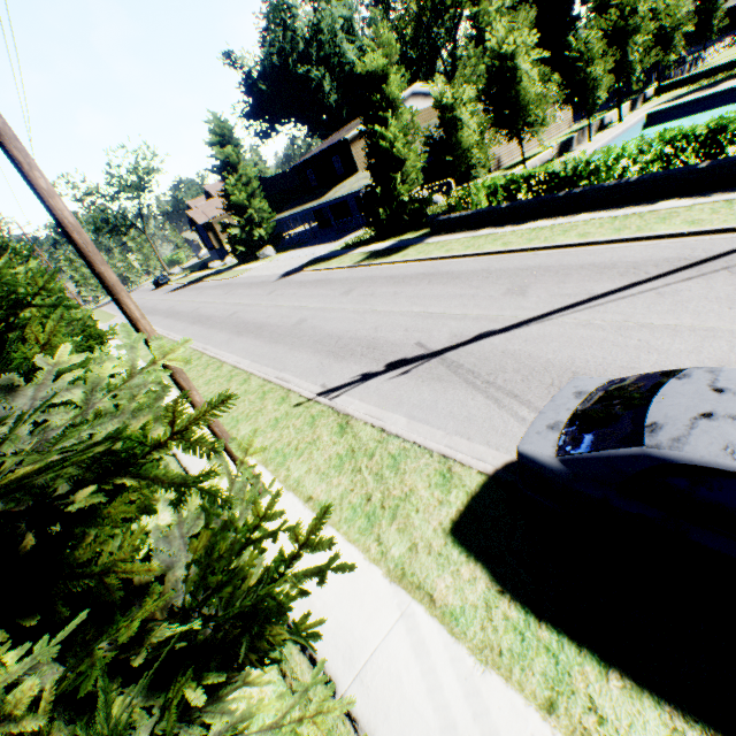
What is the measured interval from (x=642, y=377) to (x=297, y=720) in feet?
14.0

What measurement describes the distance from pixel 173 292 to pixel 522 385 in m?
46.6

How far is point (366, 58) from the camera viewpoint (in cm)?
1986

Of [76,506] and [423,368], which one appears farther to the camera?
[423,368]

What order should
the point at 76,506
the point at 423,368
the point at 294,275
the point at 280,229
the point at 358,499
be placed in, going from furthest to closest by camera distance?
the point at 280,229, the point at 294,275, the point at 423,368, the point at 358,499, the point at 76,506

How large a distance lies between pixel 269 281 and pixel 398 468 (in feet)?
74.7

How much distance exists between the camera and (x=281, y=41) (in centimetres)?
5159

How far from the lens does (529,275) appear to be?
10742 mm

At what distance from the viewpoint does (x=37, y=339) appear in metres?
2.46

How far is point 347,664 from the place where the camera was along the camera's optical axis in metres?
3.87

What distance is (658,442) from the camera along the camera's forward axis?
3023mm

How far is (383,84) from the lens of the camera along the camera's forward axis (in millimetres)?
20656

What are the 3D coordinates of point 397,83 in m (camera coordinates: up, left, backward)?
(15.58, -1.60, -20.14)

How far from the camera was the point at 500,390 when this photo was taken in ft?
22.5

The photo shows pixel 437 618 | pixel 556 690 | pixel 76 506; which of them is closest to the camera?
pixel 76 506

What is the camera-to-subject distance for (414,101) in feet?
122

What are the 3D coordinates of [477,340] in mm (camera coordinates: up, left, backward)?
(636, -2586, -8664)

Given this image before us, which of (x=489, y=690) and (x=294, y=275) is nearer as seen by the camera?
(x=489, y=690)

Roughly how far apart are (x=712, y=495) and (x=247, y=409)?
9114mm

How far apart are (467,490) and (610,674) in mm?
2315

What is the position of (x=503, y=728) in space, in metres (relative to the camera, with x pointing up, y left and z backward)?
(-2.99, -1.12, -3.05)

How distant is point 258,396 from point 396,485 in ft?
19.3

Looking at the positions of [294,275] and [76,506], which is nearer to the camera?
[76,506]
